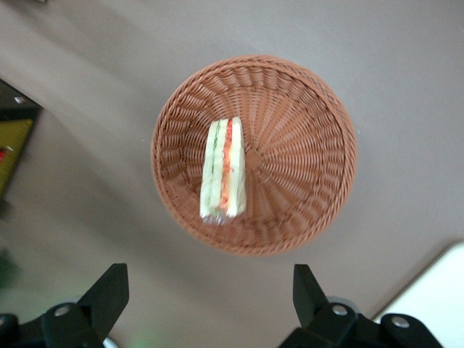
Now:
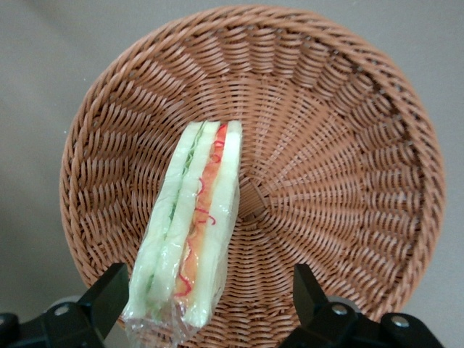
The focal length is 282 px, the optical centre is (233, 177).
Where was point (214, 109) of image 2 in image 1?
[224, 111]
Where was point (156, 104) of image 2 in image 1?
[191, 115]
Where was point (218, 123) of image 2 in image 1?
[227, 120]
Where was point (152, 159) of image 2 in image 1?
[195, 146]
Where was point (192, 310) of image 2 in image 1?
[229, 209]
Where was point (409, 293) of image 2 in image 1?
[346, 193]
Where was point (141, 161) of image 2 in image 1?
[188, 148]
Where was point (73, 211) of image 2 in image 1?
[161, 181]
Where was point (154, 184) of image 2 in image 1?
[198, 160]
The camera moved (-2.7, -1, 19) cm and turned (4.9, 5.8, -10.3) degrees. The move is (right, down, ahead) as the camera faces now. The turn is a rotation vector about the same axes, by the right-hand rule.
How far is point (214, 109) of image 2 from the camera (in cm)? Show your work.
Same point in image 1: (224, 111)
Lens distortion: small
Without the rotation = (224, 111) rotated by (-4.9, -5.8, 10.3) degrees = (205, 132)
Disparity in y = 132 - 109 = 23 px
Pixels from centre = 132 - 177 = -45 px
Depth = (focal length * move down - pixels from centre * move ahead) / disparity = (282 * (-1) - (-45) * 19) / 23 = (-282 - (-855)) / 23 = 573 / 23 = 24.9 cm
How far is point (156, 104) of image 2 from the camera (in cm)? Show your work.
Same point in image 1: (191, 115)
Lens distortion: small
Without the rotation = (191, 115) rotated by (-4.9, -5.8, 10.3) degrees = (172, 130)
Disparity in y = 130 - 104 = 26 px
Pixels from centre = 130 - 177 = -47 px
Depth = (focal length * move down - pixels from centre * move ahead) / disparity = (282 * (-1) - (-47) * 19) / 26 = (-282 - (-893)) / 26 = 611 / 26 = 23.5 cm
